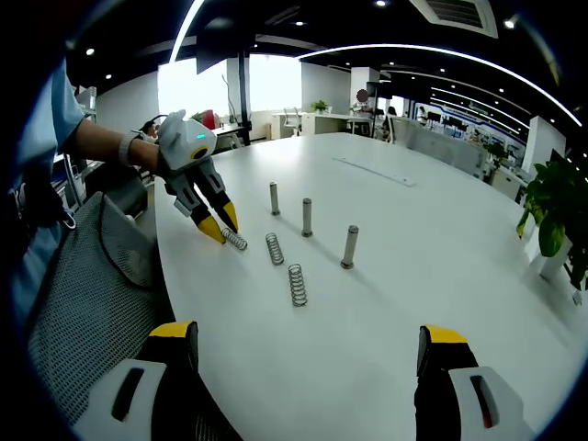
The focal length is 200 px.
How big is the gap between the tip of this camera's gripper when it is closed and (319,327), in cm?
6.1

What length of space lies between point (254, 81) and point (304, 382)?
4853mm

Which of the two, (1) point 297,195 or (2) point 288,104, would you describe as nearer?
(1) point 297,195

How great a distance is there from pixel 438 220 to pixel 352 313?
28.6cm

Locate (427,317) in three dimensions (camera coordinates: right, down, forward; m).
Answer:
(0.142, 0.094, 0.172)

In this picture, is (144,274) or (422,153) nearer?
(144,274)

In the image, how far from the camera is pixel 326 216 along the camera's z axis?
0.334 metres

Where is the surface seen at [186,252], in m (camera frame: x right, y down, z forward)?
(-0.175, 0.028, 0.262)

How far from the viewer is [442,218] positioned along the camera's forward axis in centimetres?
33.3

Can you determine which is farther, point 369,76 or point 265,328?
point 369,76

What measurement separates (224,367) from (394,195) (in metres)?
0.444

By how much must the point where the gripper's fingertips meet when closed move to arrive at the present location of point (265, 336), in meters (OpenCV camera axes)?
(-0.038, 0.038, 0.043)

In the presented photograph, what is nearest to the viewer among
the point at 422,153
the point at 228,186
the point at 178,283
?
the point at 178,283

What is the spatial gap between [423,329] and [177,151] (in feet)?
0.964

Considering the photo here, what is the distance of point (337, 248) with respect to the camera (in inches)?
10.59

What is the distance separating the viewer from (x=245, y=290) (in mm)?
212

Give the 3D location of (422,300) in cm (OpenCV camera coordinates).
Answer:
(14.3, 7.9, 19.0)

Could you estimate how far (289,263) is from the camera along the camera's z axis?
9.75 inches

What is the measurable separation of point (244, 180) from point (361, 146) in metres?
0.602

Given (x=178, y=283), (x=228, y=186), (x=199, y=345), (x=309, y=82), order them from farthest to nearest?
(x=309, y=82)
(x=228, y=186)
(x=178, y=283)
(x=199, y=345)

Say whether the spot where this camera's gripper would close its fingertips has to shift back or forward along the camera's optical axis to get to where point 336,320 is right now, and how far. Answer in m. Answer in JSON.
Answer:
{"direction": "forward", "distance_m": 0.057}

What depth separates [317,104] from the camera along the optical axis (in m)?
3.380

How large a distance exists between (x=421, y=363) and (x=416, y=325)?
0.124 metres

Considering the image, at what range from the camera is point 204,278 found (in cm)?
22.3

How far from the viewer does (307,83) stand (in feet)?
12.259

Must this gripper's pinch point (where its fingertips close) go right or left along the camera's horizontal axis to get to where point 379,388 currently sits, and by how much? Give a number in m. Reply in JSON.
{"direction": "right", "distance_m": 0.065}

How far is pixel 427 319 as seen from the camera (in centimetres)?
17.0
